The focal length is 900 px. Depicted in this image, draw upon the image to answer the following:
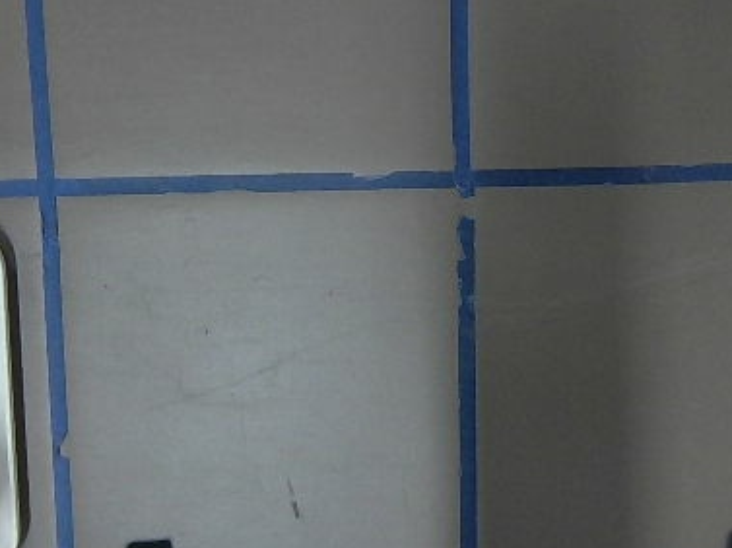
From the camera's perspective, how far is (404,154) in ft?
1.674

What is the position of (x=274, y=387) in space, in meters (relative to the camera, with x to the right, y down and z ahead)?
(-0.053, 0.066, 0.533)

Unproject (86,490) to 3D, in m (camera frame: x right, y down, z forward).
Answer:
(-0.167, 0.129, 0.546)

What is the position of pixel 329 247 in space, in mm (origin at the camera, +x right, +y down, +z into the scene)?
(-21, -15, 520)

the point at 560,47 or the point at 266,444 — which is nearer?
the point at 560,47

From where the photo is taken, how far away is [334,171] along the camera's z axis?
513 mm

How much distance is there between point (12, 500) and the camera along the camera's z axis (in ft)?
1.777

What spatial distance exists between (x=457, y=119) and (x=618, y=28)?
10.3 cm

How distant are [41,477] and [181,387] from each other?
0.101 m

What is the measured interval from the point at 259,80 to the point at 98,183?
0.362 ft

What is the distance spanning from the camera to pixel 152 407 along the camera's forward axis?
0.537 metres

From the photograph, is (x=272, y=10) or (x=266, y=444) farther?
(x=266, y=444)

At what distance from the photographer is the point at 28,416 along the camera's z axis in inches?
21.26

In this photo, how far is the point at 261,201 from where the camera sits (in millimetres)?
517

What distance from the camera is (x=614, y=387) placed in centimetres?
52.7

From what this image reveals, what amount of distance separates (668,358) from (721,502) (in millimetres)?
93

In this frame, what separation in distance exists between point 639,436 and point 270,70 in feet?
0.988

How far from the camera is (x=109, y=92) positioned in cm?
51.0

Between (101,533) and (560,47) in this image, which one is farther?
(101,533)

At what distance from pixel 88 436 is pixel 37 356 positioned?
56 millimetres

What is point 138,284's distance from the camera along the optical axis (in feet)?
1.726
